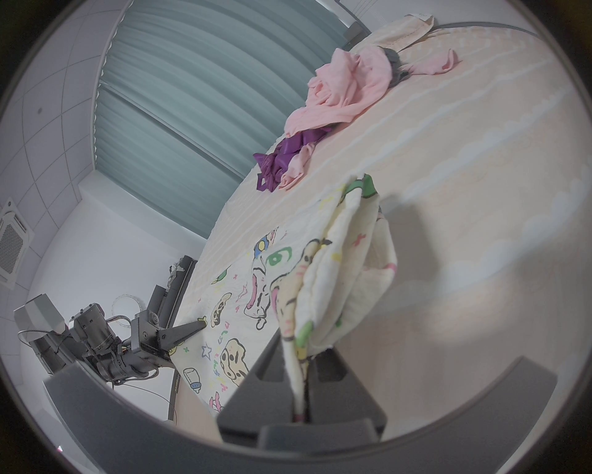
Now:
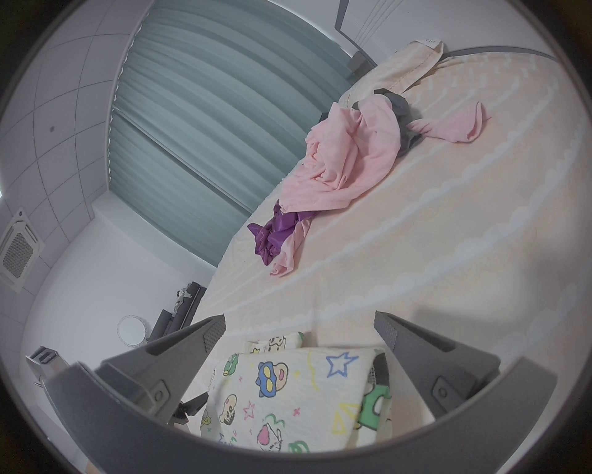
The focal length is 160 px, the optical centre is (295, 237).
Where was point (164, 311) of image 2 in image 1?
[157, 287]
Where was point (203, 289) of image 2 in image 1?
[196, 261]
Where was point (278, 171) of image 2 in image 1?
[271, 135]
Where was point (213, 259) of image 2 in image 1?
[205, 231]
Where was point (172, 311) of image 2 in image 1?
[166, 286]
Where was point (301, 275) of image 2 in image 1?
[312, 174]
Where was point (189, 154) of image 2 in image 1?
[180, 121]
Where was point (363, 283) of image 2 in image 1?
[374, 149]
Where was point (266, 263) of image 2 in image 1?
[271, 189]
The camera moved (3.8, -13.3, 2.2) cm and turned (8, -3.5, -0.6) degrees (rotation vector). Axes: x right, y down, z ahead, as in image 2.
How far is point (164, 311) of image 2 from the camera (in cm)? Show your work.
Same point in image 1: (157, 287)
Lens distortion: too large to triangulate
Depth by eye: about 182.6 cm
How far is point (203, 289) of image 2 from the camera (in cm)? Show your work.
Same point in image 1: (196, 261)
Lens distortion: too large to triangulate
Depth by eye: about 234.9 cm
